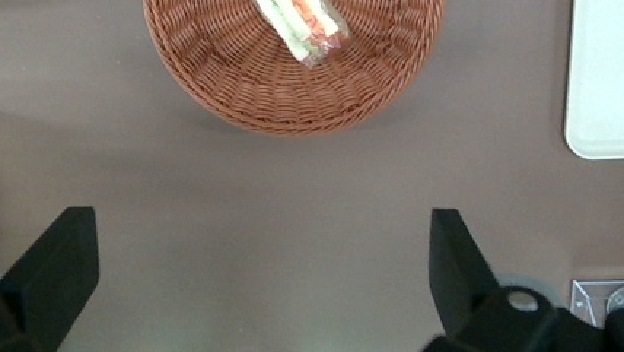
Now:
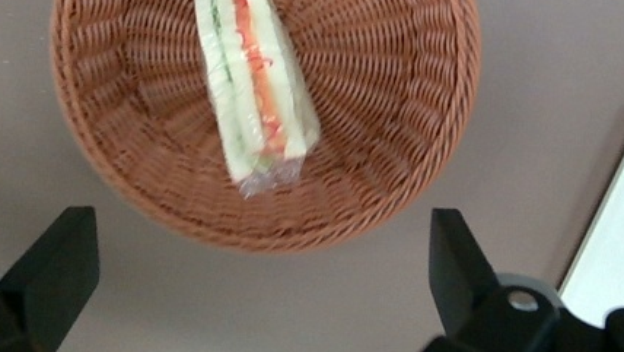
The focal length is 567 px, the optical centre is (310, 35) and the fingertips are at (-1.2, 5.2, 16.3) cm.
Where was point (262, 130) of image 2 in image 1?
[306, 25]
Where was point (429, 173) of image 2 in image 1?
[432, 31]
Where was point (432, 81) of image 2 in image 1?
out of view
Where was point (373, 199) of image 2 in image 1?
[401, 65]
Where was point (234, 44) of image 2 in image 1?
out of view
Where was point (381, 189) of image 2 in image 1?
[404, 56]
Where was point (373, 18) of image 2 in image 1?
out of view
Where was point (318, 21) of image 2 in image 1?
out of view
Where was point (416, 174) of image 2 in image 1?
[423, 37]
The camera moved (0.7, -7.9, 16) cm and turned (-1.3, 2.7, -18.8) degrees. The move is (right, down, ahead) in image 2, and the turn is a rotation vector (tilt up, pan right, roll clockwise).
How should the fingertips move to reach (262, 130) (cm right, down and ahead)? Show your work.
Same point in image 1: (306, 25)
Lens distortion: small
Corrected for the turn = (306, 25) rotated by (1.3, -2.7, 18.8) degrees = (285, 7)
Shift in y = 7 - 130 = -123 px
Pixels from centre = 7 - 35 = -28 px
Depth = (focal length · move down - pixels from centre · move ahead) / shift = (567 · (-7.9) - (-28) · 16) / (-123) = (-4479.3 - (-448)) / (-123) = -4031.3 / (-123) = 32.8 cm
Right of the camera = (x - centre x) · depth / focal length = (262 - 310) · 32.8 / 567 = -2.8 cm
Down from the camera = (y - centre y) · depth / focal length = (130 - 35) · 32.8 / 567 = 5.5 cm
From the fingertips = (right, down, depth) - fingertips = (-2.8, 5.5, 32.8) - (-1.2, 5.2, 16.3) = (-1.6, 0.3, 16.5) cm
Between the fingers? no
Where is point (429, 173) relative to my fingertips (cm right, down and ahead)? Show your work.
Same point in image 1: (432, 31)
Lens distortion: small
Corrected for the turn = (432, 31) rotated by (1.3, -2.7, 18.8) degrees = (402, 53)
Shift in y = 53 - 173 = -120 px
Pixels from centre = 53 - 35 = 18 px
Depth = (focal length · move down - pixels from centre · move ahead) / shift = (567 · (-7.9) - 18 · 16) / (-120) = (-4479.3 - 288) / (-120) = -4767.3 / (-120) = 39.7 cm
Right of the camera = (x - centre x) · depth / focal length = (429 - 310) · 39.7 / 567 = 8.3 cm
Down from the camera = (y - centre y) · depth / focal length = (173 - 35) · 39.7 / 567 = 9.7 cm
From the fingertips = (right, down, depth) - fingertips = (8.3, 9.7, 39.7) - (-1.2, 5.2, 16.3) = (9.5, 4.5, 23.4) cm
Between the fingers? no
